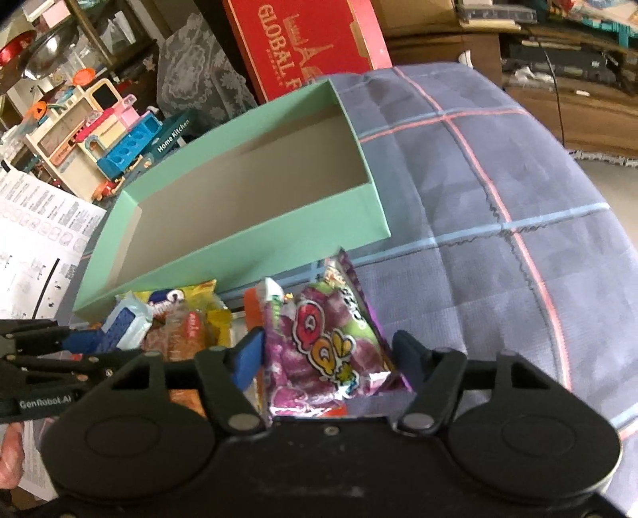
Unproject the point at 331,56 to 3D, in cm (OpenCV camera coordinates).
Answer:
(0.3, -46.7, 55.1)

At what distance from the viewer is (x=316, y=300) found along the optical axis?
13.7 centimetres

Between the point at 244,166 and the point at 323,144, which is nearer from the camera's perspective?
the point at 323,144

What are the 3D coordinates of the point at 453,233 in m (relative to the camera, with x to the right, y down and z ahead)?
(0.093, -0.023, 0.209)

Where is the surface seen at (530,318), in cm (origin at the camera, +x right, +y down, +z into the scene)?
(12.6, 3.4, 15.4)

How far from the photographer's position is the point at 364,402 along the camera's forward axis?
0.545 feet

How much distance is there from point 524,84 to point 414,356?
84.9cm

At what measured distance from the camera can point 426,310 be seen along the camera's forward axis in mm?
185

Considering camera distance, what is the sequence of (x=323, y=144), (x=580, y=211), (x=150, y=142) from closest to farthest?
(x=580, y=211), (x=323, y=144), (x=150, y=142)

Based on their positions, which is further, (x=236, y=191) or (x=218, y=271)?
(x=236, y=191)

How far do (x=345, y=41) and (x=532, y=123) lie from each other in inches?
18.50

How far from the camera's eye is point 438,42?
1.747 feet

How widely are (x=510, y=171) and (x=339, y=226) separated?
0.167m

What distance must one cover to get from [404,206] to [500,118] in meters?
0.180

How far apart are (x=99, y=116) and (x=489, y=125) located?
1.170 m

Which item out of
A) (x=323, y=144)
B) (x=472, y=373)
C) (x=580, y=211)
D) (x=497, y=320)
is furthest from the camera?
(x=323, y=144)

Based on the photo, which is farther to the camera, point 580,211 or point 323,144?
point 323,144

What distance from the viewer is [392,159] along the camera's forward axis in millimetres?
279

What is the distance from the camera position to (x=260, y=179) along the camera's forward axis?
33.4cm

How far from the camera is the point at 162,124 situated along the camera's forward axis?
1.007 m

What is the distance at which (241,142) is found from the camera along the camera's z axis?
0.384m

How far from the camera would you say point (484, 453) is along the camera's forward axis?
0.042m

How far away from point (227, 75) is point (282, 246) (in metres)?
0.956
